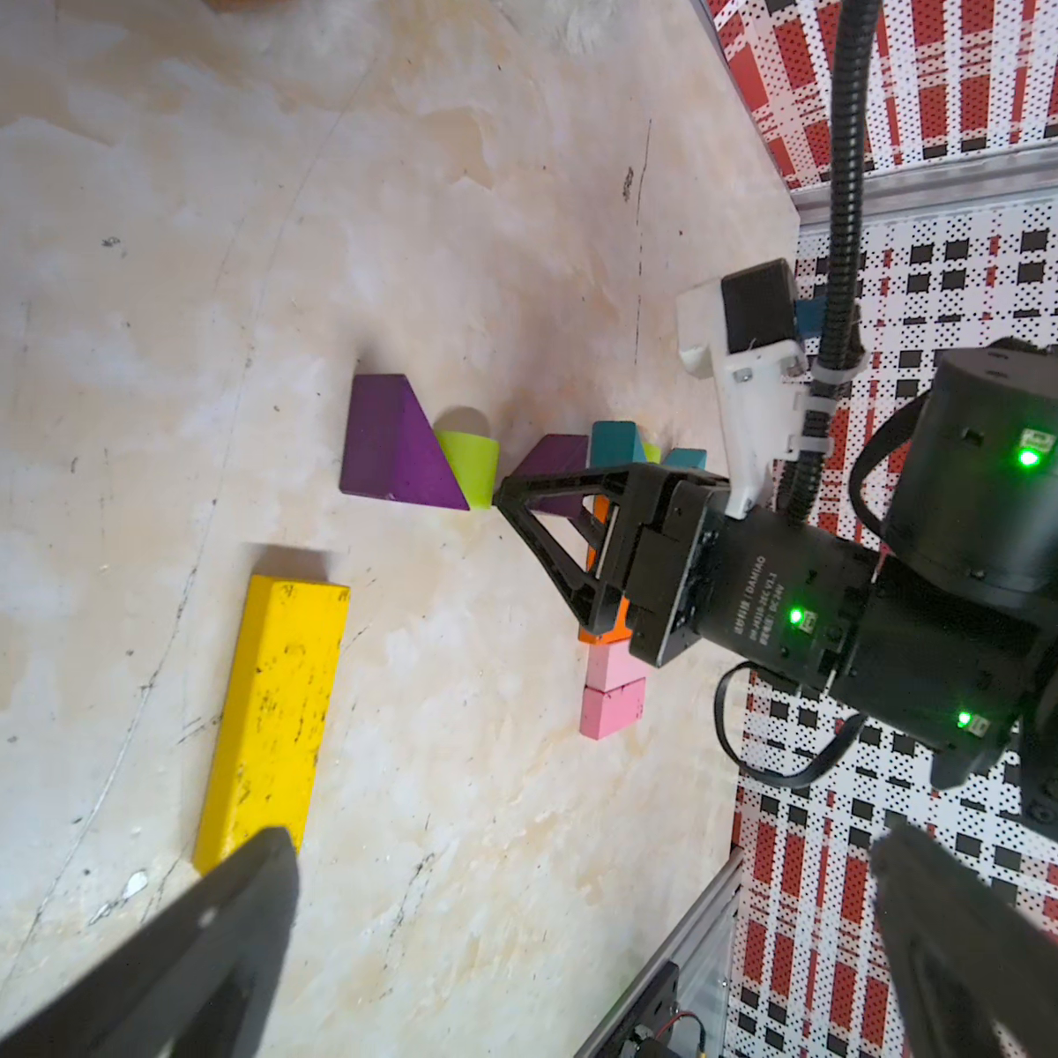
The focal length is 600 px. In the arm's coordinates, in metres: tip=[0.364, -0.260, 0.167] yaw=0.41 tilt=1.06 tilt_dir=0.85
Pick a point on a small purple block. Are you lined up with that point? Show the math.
Small purple block: pixel (395, 465)
Where the gripper would land, going straight down: (149, 684)
Gap right in the picture ≈ 0.067 m
Gap up in the picture ≈ 0.060 m
Picture right, in the arm's axes = (cos(yaw), sin(yaw)) = (cos(0.41), sin(0.41)) = (0.917, 0.399)
Picture up, in the arm's axes = (-sin(yaw), cos(yaw)) = (-0.399, 0.917)
Move = gap right × picture right + gap up × picture up = 0.067 × (0.917, 0.399) + 0.060 × (-0.399, 0.917) = (0.037, 0.082) m
Goal = tip + move = (0.364, -0.260) + (0.037, 0.082) = (0.401, -0.178) m
Length of the move = √(0.037² + 0.082²) = 0.090 m
Lined up (within 0.02 m)? 0.090 ≥ 0.02, so no
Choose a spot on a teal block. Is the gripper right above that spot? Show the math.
Teal block: pixel (618, 438)
Where the gripper would land, going straight down: (149, 684)
Gap right in the picture ≈ 0.232 m
Gap up in the picture ≈ 0.076 m
Picture right, in the arm's axes = (cos(yaw), sin(yaw)) = (cos(0.41), sin(0.41)) = (0.917, 0.399)
Picture up, in the arm's axes = (-sin(yaw), cos(yaw)) = (-0.399, 0.917)
Move = gap right × picture right + gap up × picture up = 0.232 × (0.917, 0.399) + 0.076 × (-0.399, 0.917) = (0.182, 0.162) m
Goal = tip + move = (0.364, -0.260) + (0.182, 0.162) = (0.546, -0.098) m
Length of the move = √(0.182² + 0.162²) = 0.244 m
Lined up (within 0.02 m)? 0.244 ≥ 0.02, so no
